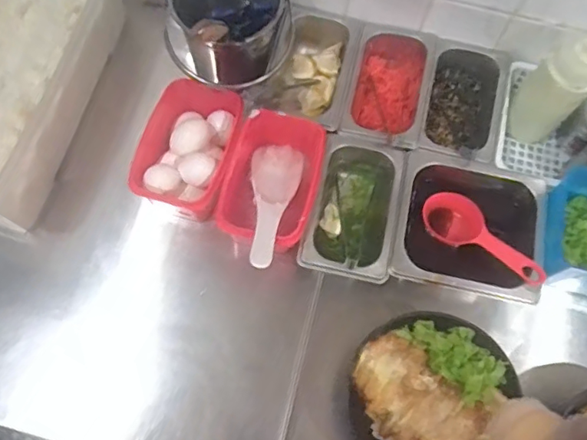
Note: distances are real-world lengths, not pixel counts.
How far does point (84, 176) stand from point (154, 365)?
0.958ft

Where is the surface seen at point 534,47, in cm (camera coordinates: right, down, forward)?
(31.9, -22.9, 72.0)

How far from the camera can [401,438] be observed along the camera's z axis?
0.567 metres

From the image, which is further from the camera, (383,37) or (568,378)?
(383,37)

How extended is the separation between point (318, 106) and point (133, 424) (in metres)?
0.457

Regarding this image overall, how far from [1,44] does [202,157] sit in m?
0.306

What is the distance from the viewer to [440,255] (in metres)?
0.710

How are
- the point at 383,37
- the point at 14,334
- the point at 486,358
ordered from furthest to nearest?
the point at 383,37, the point at 14,334, the point at 486,358

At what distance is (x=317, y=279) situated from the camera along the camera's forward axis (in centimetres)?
67.7

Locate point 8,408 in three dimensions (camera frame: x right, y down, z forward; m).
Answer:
(-0.322, 0.213, 0.613)

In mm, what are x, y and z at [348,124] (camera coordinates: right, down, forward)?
(70, -122, 692)

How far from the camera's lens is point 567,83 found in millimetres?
626

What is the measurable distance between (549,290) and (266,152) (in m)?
0.414

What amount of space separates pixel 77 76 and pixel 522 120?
0.572 meters

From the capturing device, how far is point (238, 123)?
0.641 meters

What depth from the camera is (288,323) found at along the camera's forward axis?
2.189 ft

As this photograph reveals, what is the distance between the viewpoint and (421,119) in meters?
0.678

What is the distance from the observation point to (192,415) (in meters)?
0.631

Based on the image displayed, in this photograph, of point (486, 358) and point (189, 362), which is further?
point (189, 362)

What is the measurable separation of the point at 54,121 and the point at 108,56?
0.524 ft

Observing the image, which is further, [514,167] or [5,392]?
[514,167]

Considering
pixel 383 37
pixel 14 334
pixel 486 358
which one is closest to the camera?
pixel 486 358

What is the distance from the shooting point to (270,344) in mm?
661
